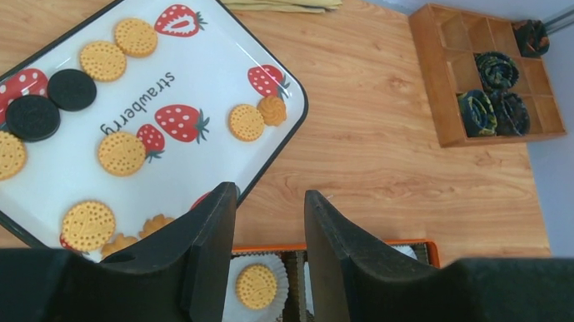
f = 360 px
<question>If the gripper moved sideways into the black cookie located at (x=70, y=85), which side of the gripper, left or right, would trail behind the contact, as the camera sees it?</question>
<answer>right</answer>
<question>With columns numbered from the right edge, is the column shift that would bring the black cookie to the centre positive or negative?</question>
<answer>negative</answer>
